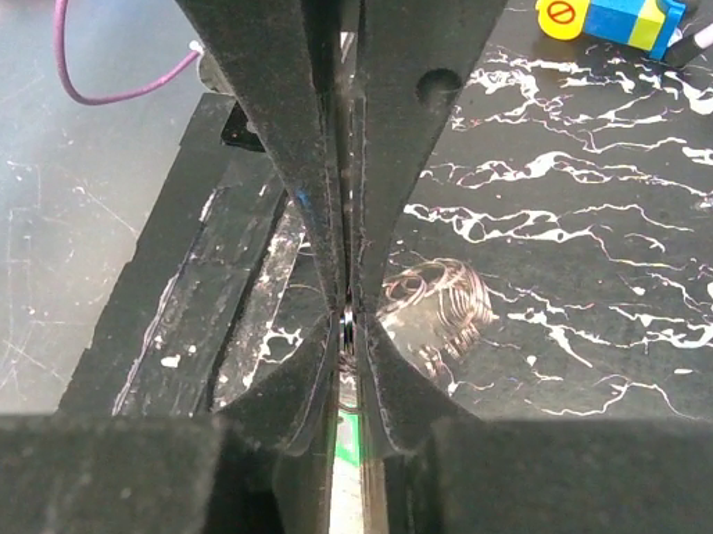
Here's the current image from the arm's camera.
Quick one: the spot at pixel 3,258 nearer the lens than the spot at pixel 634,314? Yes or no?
No.
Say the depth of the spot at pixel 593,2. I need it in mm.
428 mm.
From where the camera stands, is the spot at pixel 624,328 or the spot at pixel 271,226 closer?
The spot at pixel 624,328.
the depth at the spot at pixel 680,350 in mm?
363 mm.
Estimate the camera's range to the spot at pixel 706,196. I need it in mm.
398 mm.
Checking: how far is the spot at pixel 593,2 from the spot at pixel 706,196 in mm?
177 mm.
